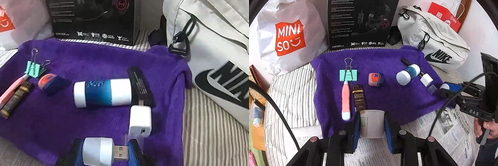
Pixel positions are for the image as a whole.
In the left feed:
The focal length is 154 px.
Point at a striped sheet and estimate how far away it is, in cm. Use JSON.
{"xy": [215, 134], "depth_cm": 18.4}
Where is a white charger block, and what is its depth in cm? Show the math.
Pixel: (139, 119)
Endpoints: (129, 122), (151, 124)
Span in pixels = √((151 − 129)² + (124 − 122)²) = 22 px
Physical span ≈ 2.6 cm
Distance from the camera = focal length × physical span / span in pixels = 154 × 2.6 / 22 = 18.2 cm
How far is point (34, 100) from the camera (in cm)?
23.6
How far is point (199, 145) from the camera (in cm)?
17.8
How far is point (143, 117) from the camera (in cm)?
17.6
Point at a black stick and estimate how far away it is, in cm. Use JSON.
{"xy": [139, 83], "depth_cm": 22.9}
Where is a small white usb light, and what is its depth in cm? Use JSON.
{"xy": [98, 151], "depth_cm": 10.5}
